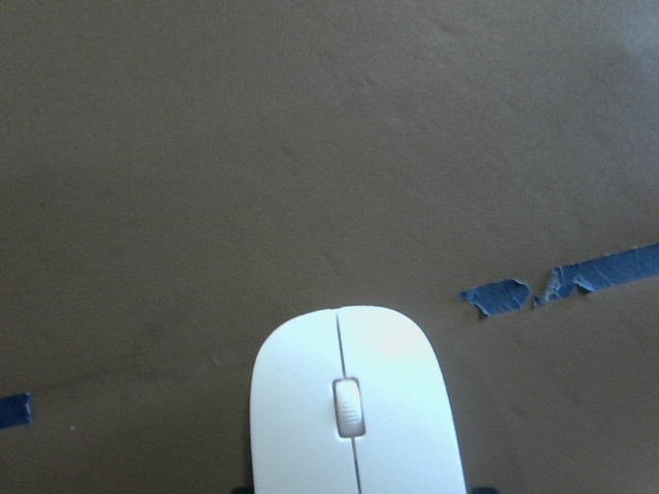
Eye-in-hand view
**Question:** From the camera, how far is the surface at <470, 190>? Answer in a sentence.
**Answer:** The distance from the camera to the surface at <470, 190> is 158 mm.

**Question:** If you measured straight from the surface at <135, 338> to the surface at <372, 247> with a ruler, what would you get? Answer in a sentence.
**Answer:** The surface at <135, 338> and the surface at <372, 247> sit about 83 mm from each other.

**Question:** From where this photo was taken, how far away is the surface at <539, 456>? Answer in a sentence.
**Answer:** Relative to the camera, the surface at <539, 456> sits at a depth of 152 mm.

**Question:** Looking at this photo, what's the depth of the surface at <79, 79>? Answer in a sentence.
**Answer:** The distance from the camera to the surface at <79, 79> comes out to 163 mm.

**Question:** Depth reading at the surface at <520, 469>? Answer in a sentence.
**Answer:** Measured from the camera, the surface at <520, 469> is 152 mm away.

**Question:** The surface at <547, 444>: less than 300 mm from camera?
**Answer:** Yes.

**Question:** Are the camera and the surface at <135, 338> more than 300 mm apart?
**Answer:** No.

